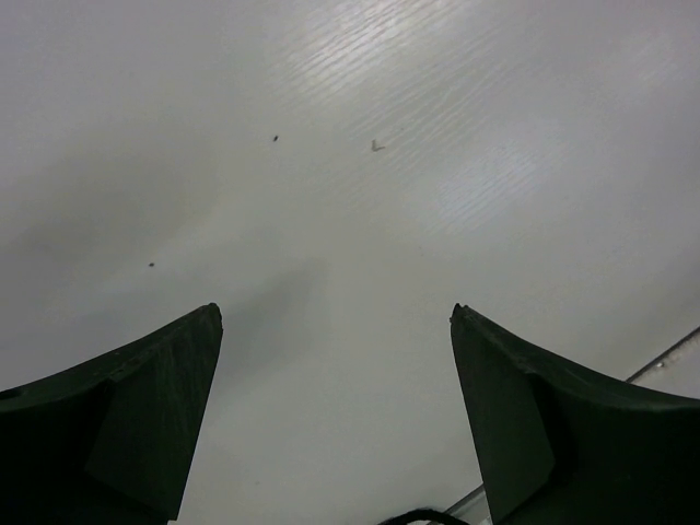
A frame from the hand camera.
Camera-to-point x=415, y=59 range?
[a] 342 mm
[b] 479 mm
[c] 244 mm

c

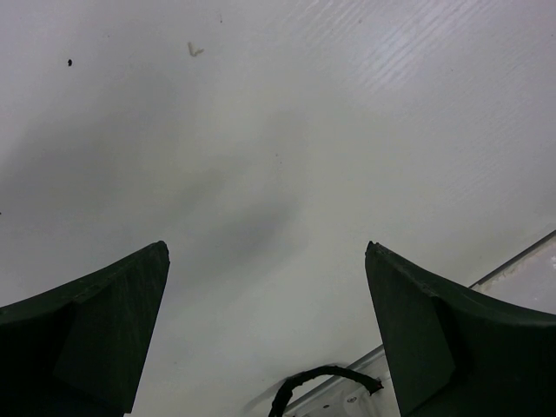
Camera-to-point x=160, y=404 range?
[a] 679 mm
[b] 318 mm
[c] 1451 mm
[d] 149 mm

b

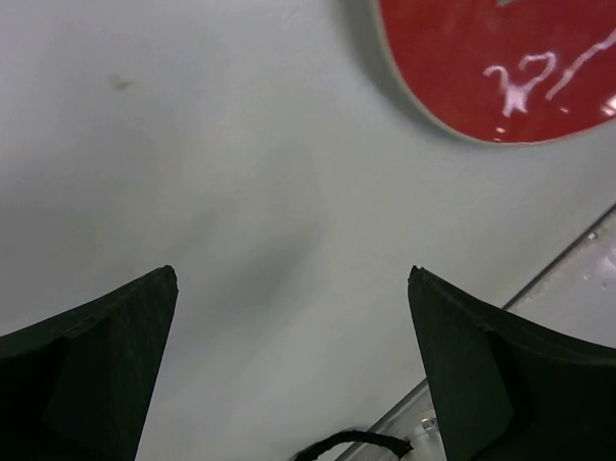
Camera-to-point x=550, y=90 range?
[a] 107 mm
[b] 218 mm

b

